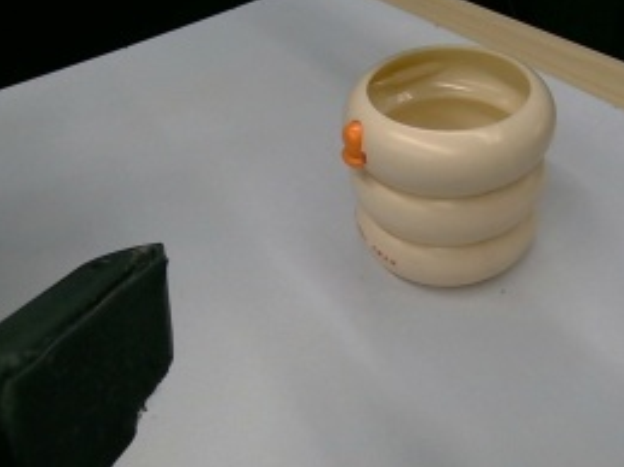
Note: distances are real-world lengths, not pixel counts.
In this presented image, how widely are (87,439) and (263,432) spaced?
7.36 inches

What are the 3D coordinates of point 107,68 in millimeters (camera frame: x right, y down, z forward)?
(-197, -161, 530)

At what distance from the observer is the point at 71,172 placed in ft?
1.363

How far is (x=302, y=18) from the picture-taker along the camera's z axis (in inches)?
21.83

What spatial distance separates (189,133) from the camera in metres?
0.429

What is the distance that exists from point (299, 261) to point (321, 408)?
9.4 cm

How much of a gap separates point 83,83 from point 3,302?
10.24 inches

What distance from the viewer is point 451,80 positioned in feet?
0.911

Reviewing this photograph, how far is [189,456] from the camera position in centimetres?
24.5

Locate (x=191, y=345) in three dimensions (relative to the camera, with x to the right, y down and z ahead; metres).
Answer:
(-0.062, 0.059, 0.286)

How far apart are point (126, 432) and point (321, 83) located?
0.410 m

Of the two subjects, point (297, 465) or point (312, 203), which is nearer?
point (297, 465)

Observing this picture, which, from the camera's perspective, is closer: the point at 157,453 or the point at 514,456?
the point at 514,456

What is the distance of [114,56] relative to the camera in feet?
1.797

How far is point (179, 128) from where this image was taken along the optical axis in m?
0.437

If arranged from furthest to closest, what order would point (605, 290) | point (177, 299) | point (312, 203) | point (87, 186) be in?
point (87, 186)
point (312, 203)
point (177, 299)
point (605, 290)

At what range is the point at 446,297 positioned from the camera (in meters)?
0.279
